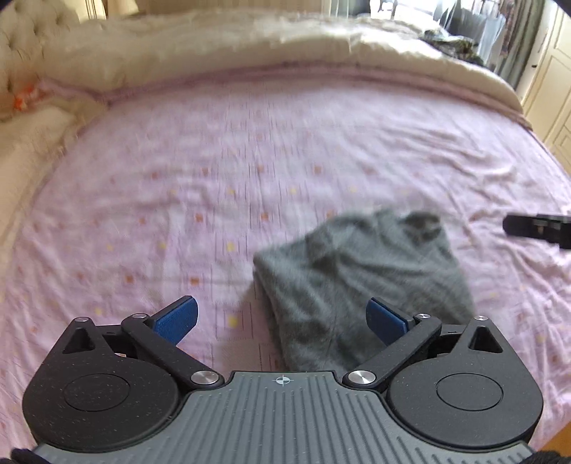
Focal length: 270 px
Q: Find which of the cream duvet seen at (268, 46) and point (60, 252) lies farther from the camera. If it isn't there, say "N/A".
A: cream duvet seen at (268, 46)
Q: Point to a folded grey knit garment. If it isn't there, say "N/A".
A: (360, 282)
Q: What distance separates the pink patterned bedsheet seen at (250, 171) from point (318, 352)? I need it in cm. Just the number. If it isn't there, say "N/A".
A: 24.9
